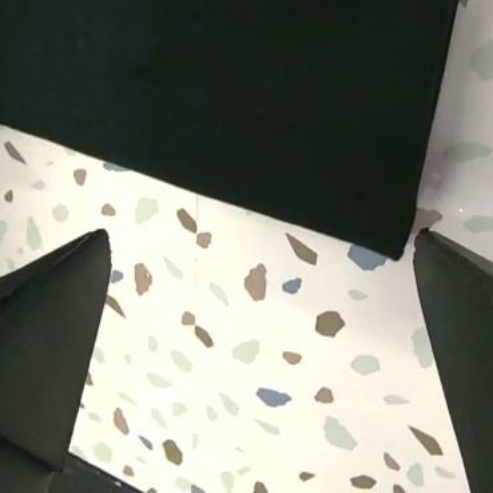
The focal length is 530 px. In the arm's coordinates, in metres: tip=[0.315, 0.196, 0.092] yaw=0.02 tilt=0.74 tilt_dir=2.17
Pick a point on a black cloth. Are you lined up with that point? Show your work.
Black cloth: at (218, 22)
Going straight down, the gripper lands at: (346, 179)
Gap right in the picture ≈ -0.055 m
Gap up in the picture ≈ 0.062 m
Picture right, in the arm's axes = (cos(yaw), sin(yaw)) = (cos(0.02), sin(0.02)) = (1.000, 0.020)
Picture up, in the arm's axes = (-sin(yaw), cos(yaw)) = (-0.020, 1.000)
Move = gap right × picture right + gap up × picture up = -0.055 × (1.000, 0.020) + 0.062 × (-0.020, 1.000) = (-0.056, 0.061) m
Goal = tip + move = (0.315, 0.196) + (-0.056, 0.061) = (0.259, 0.257) m
Distance to move = √((-0.056)² + 0.061²) = 0.083 m
Lined up (within 0.02 m)? 0.083 ≥ 0.02, so no
